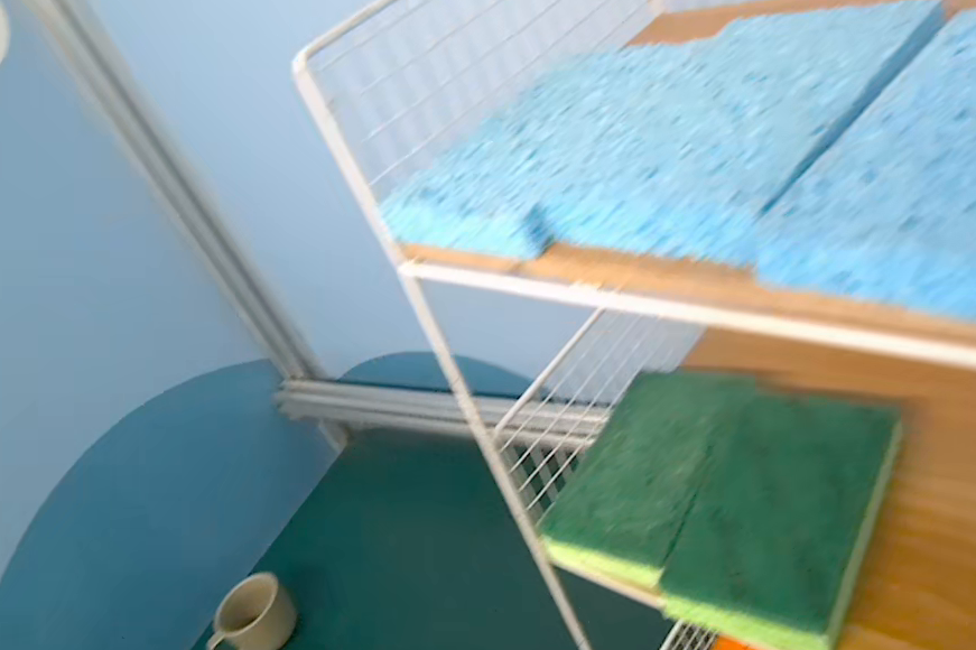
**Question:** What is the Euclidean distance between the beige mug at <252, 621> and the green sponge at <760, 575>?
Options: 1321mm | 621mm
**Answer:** 621mm

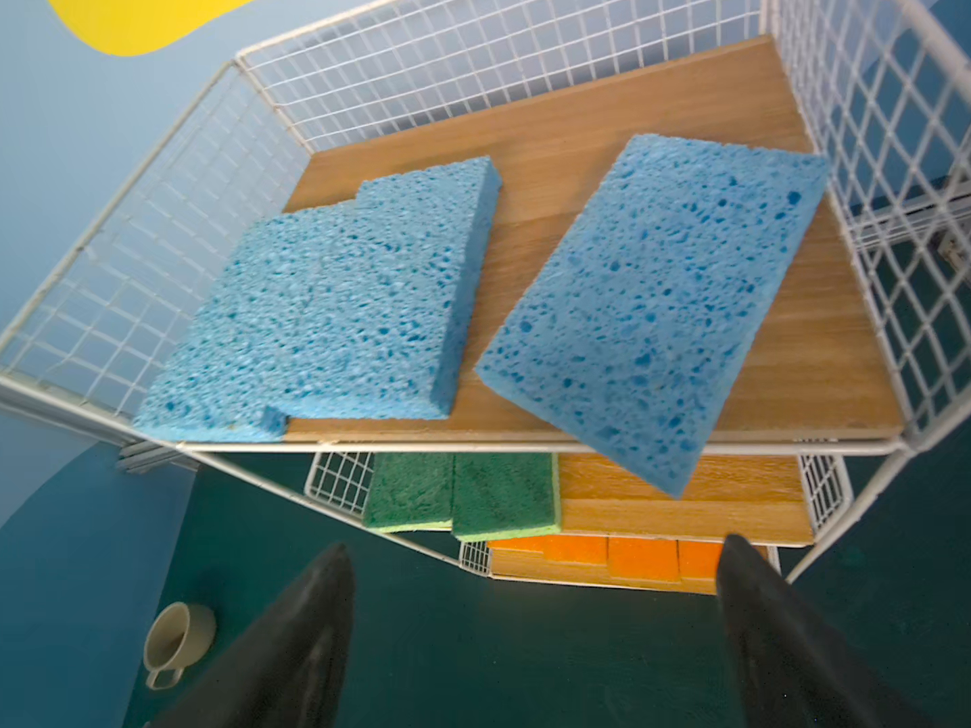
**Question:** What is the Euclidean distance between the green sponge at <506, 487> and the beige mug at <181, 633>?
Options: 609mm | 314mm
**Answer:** 609mm

